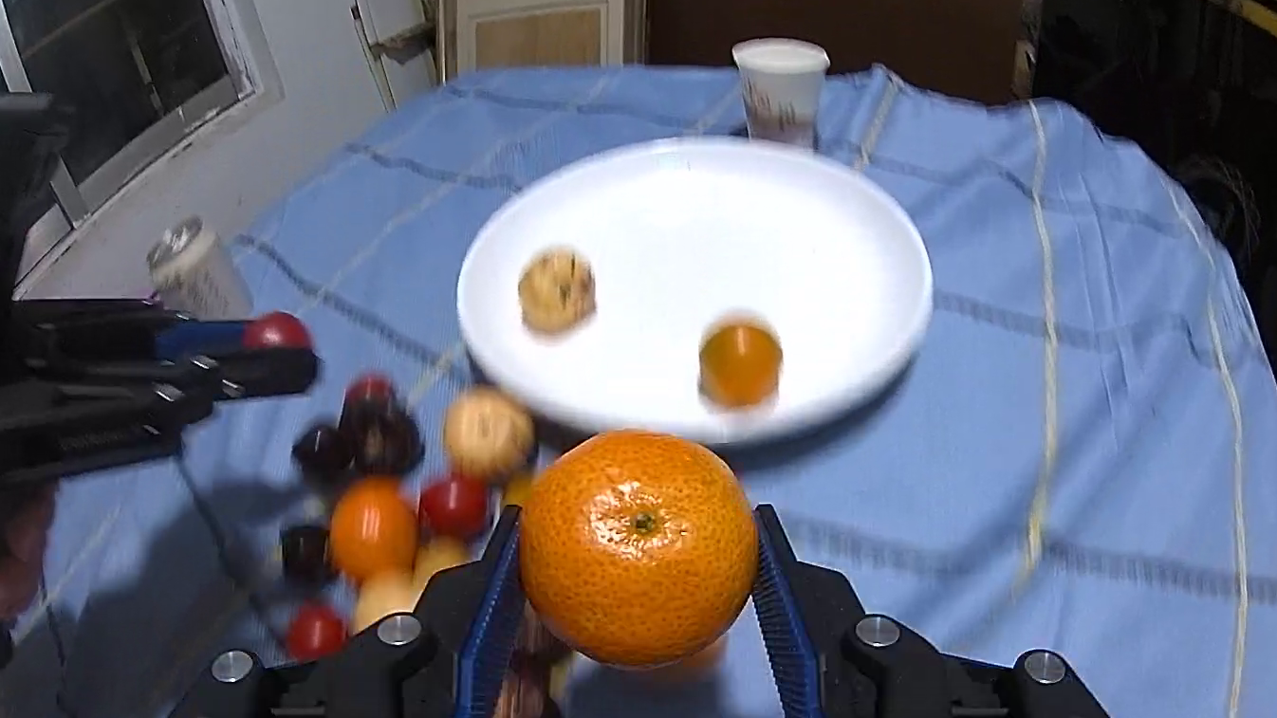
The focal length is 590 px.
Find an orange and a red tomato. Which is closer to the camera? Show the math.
Orange: at (639, 545), depth: about 9.4 cm
Red tomato: at (455, 506), depth: about 22.8 cm
Compare the depths: 9.4 < 22.8
Closer to the camera: orange
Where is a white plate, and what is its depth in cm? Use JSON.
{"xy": [687, 232], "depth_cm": 36.9}
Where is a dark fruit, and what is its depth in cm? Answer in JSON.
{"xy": [303, 545], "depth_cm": 21.7}
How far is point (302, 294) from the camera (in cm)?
39.2
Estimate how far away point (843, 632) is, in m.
0.07
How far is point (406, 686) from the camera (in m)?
0.06
